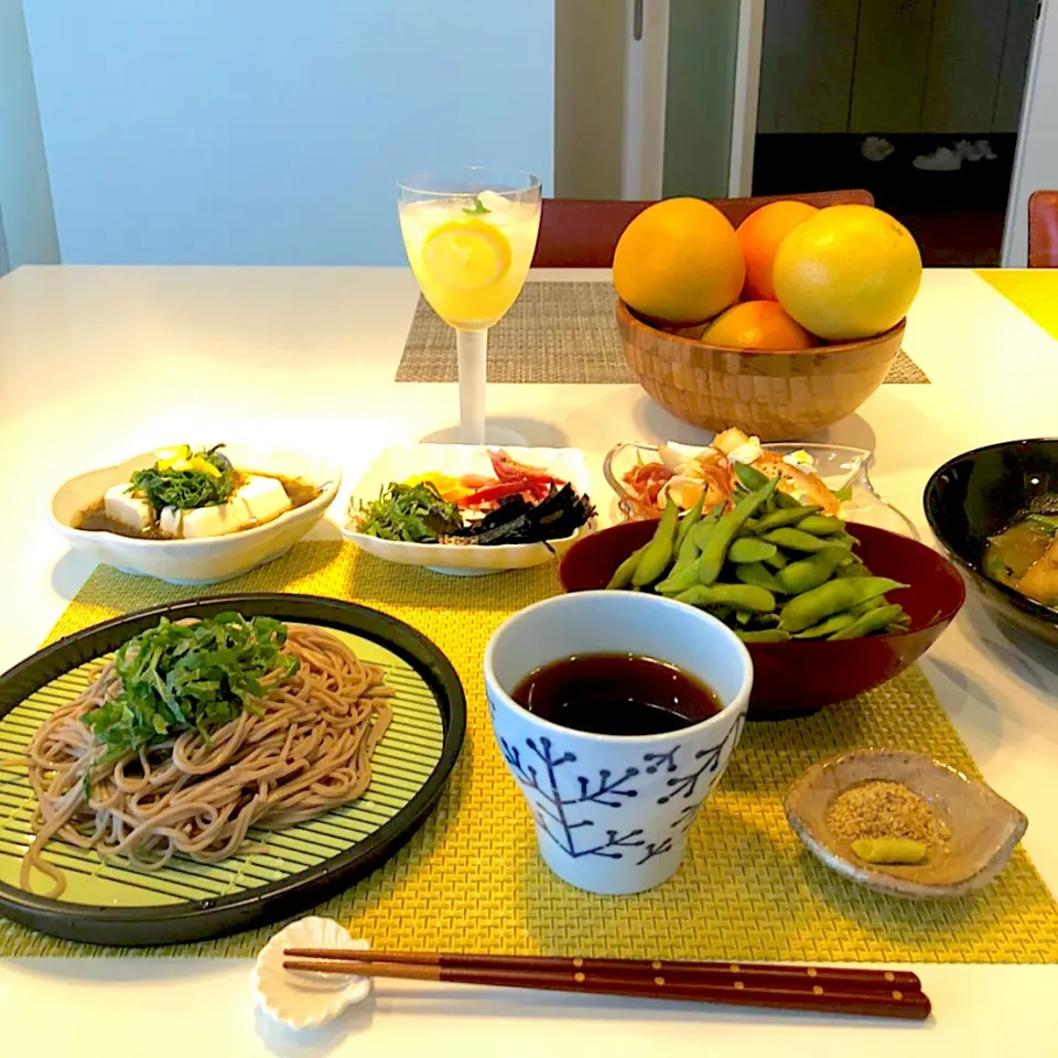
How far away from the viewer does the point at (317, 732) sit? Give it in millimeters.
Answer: Relative to the camera, the point at (317, 732) sits at a depth of 688 mm.
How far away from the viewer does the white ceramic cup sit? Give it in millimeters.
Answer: Relative to the camera, the white ceramic cup sits at a depth of 592 mm.
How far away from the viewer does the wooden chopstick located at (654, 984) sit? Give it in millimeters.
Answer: Relative to the camera, the wooden chopstick located at (654, 984) sits at a depth of 593 mm.
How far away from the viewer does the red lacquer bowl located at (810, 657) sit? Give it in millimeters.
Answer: Relative to the camera, the red lacquer bowl located at (810, 657) sits at a depth of 677 mm.
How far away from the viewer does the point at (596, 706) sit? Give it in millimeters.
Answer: Relative to the camera, the point at (596, 706) sits at a depth of 647 mm.
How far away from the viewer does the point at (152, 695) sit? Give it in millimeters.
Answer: Relative to the camera, the point at (152, 695) sits at a depth of 672 mm.
